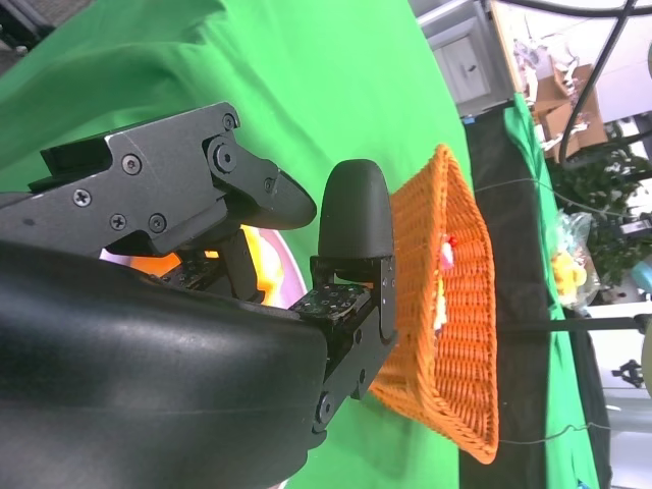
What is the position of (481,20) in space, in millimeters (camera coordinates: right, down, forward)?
(714, -1047, 1847)

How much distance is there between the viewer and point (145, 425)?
67mm

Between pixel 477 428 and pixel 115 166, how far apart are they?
40.0cm

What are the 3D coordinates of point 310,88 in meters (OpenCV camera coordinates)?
(-0.018, -0.149, 0.381)

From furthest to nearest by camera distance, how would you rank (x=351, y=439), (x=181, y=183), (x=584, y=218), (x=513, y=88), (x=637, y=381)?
(x=513, y=88) > (x=637, y=381) > (x=584, y=218) > (x=351, y=439) > (x=181, y=183)

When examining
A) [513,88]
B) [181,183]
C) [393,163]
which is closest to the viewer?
[181,183]

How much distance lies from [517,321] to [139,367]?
3.184ft

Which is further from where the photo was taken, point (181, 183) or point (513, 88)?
point (513, 88)

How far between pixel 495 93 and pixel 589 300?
138.1cm

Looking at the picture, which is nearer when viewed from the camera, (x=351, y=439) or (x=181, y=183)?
(x=181, y=183)

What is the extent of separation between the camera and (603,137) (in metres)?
2.128

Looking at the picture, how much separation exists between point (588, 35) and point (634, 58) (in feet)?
0.966

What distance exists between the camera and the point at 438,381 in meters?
0.422

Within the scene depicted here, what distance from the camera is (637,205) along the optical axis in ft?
12.527

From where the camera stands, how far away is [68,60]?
0.638 feet

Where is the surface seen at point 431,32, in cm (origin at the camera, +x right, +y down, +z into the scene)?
(50.2, -104.2, 193.9)

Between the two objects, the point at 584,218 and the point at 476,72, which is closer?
the point at 584,218

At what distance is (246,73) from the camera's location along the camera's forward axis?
0.307 metres

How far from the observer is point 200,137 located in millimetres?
107

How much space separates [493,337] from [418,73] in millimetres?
455

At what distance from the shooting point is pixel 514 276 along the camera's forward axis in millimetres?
971

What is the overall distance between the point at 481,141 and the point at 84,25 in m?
1.187

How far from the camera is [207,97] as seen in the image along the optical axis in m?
0.264
